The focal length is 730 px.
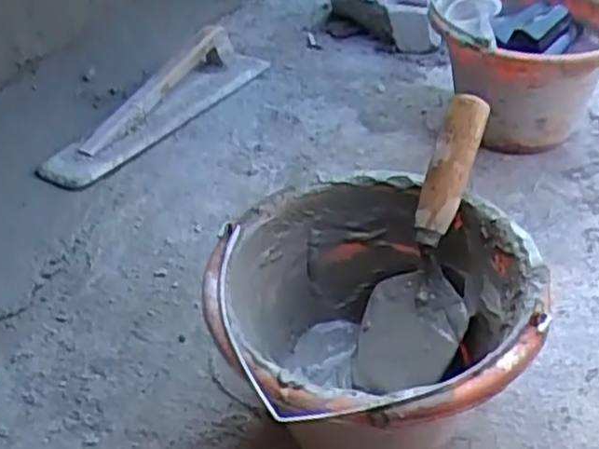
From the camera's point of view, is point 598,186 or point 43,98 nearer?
point 598,186

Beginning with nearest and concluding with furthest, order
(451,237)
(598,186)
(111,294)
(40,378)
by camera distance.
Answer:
(451,237) → (40,378) → (111,294) → (598,186)

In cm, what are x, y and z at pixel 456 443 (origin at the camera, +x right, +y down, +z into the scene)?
(13.3, 18.5, 61.1)

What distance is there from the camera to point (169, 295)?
77.8 centimetres

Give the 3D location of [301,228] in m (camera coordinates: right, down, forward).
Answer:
(0.002, 0.004, 0.634)

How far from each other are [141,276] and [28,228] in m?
0.156

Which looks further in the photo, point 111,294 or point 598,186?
point 598,186

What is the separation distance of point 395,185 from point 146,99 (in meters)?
0.501

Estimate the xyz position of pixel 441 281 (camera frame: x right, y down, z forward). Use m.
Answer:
(0.122, 0.050, 0.627)

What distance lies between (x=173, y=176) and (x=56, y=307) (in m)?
0.239

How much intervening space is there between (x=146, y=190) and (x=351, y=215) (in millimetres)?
350

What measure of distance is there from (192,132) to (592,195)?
527 mm

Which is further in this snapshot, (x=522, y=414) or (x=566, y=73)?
(x=566, y=73)

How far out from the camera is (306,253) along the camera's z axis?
25.22 inches

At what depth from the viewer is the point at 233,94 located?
113.9cm

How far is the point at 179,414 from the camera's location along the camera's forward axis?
0.648 metres

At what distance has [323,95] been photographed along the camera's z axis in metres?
1.079

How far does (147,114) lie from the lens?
3.338 feet

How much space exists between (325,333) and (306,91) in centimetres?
51.4

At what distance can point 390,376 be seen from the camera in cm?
62.2

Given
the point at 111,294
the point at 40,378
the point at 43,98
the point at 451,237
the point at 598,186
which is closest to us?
the point at 451,237

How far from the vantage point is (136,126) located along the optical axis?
3.259 ft

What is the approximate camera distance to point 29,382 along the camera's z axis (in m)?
0.689
